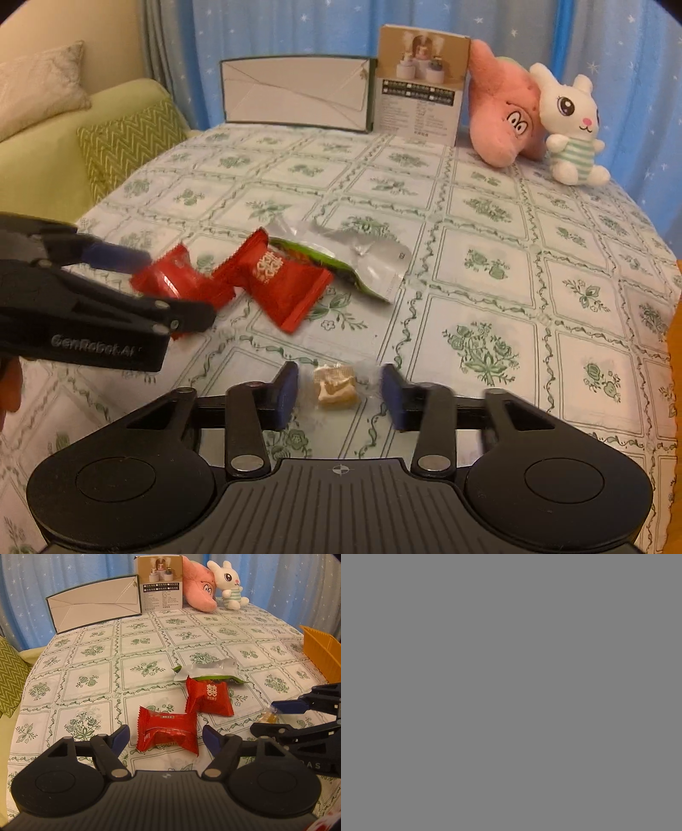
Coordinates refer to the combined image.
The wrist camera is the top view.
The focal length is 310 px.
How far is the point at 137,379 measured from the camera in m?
0.162

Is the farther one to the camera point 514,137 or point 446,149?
point 446,149

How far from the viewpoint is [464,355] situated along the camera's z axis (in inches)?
7.05

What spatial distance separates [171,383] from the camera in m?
0.162

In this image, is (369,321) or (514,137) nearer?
(369,321)

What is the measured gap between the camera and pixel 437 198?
0.999 feet

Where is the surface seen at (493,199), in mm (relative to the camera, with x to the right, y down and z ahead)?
(170, -105, 311)

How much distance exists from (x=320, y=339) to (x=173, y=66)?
55.59 inches

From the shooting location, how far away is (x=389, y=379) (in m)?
0.117

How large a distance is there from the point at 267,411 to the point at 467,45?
1.601 ft

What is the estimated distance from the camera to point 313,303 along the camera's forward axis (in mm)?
195

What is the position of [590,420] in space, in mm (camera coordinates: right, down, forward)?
(155, 77, 141)

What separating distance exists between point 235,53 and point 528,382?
3.993 feet

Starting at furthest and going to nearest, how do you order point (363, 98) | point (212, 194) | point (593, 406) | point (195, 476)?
point (363, 98) → point (212, 194) → point (593, 406) → point (195, 476)

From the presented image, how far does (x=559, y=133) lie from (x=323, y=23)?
664 millimetres

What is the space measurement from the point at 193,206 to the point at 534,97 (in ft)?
1.585

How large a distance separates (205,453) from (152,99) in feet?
4.311

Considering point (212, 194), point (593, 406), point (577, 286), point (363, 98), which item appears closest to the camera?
point (593, 406)

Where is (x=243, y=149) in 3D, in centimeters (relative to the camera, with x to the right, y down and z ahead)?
(-13.3, -20.1, 39.6)

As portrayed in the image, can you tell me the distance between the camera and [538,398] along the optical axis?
156 mm

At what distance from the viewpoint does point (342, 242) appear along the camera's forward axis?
220 millimetres

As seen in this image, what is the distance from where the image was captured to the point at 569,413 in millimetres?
146

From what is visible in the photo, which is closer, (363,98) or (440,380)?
(440,380)
